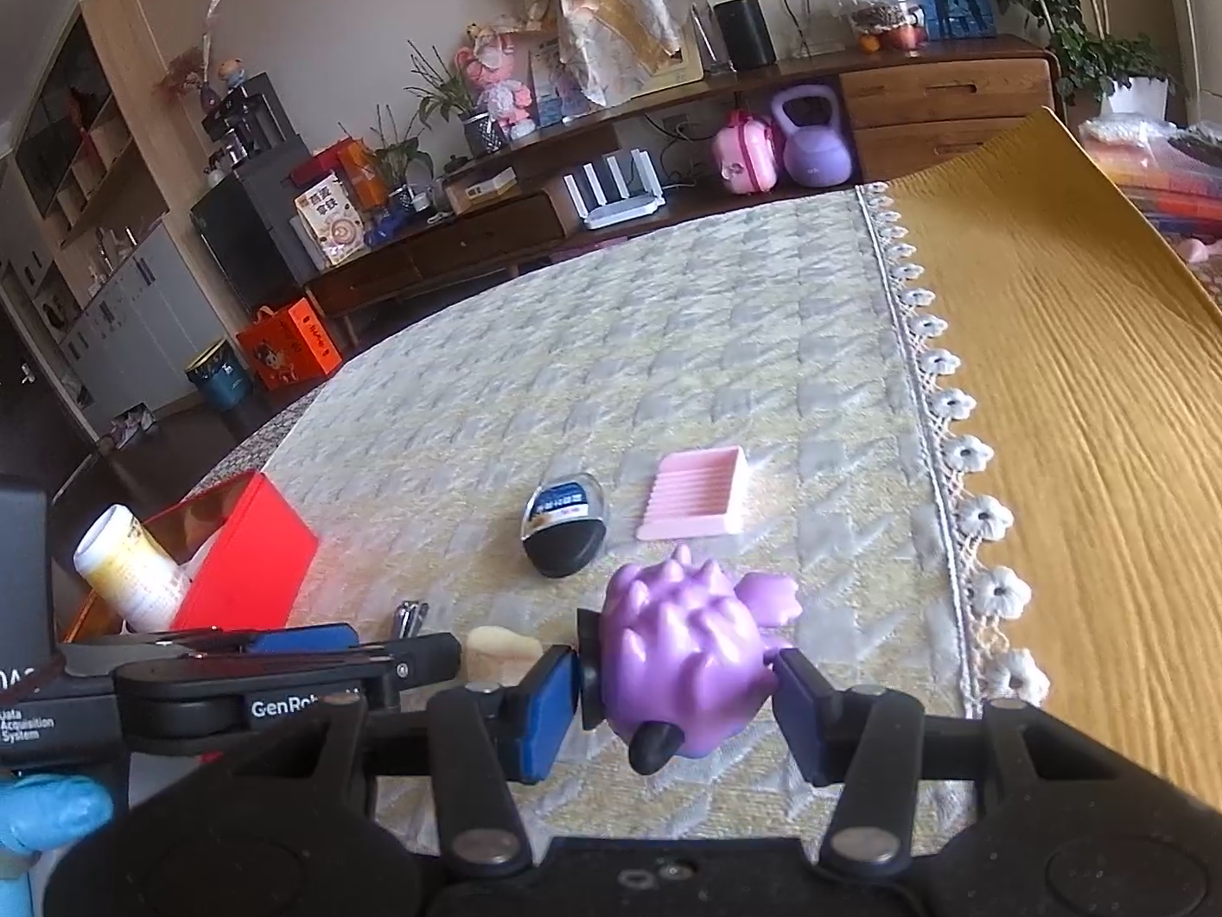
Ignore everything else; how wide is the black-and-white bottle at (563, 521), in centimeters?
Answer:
3.8cm.
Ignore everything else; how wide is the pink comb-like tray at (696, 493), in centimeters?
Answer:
4.3cm.
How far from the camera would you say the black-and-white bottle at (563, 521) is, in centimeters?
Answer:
26.2cm.
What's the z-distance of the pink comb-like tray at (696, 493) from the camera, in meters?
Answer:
0.266m.
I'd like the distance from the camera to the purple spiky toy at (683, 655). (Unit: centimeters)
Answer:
12.7cm.
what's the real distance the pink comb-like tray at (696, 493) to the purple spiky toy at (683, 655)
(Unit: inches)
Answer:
5.7in.
